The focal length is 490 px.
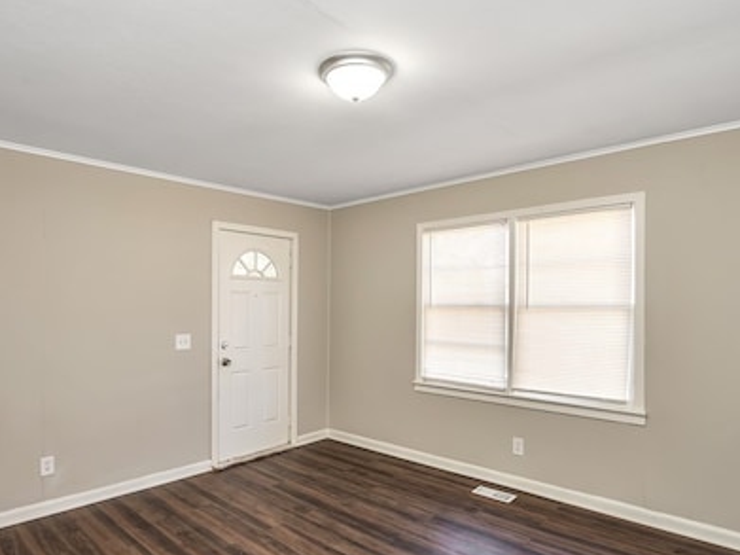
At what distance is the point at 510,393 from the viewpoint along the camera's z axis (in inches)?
149

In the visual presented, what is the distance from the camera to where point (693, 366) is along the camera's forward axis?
306 cm

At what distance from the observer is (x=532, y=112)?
111 inches

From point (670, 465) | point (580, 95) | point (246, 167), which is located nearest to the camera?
point (580, 95)

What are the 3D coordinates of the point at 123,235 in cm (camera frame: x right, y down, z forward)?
(-191, -31, 371)

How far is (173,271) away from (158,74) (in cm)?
202

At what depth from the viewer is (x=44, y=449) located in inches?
125

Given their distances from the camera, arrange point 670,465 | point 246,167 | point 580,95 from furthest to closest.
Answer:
point 246,167 > point 670,465 > point 580,95

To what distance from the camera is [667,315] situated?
3168mm

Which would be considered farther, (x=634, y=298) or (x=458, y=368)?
(x=458, y=368)

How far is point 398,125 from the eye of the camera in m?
2.99

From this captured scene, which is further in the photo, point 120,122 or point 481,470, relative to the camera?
point 481,470

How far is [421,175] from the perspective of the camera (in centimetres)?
411

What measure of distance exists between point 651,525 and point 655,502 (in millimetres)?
147

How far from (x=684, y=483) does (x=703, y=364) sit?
0.75 m

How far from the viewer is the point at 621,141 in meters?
3.31

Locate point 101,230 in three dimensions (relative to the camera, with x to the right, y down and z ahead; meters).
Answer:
(-2.02, -0.34, 3.58)

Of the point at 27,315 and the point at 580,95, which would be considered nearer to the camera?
the point at 580,95

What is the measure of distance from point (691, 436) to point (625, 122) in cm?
194

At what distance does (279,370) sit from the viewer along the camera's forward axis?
4.74 m

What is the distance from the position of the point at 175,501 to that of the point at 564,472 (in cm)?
285

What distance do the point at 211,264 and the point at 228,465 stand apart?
179 centimetres

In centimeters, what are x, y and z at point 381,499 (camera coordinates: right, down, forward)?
(8, 165, 350)
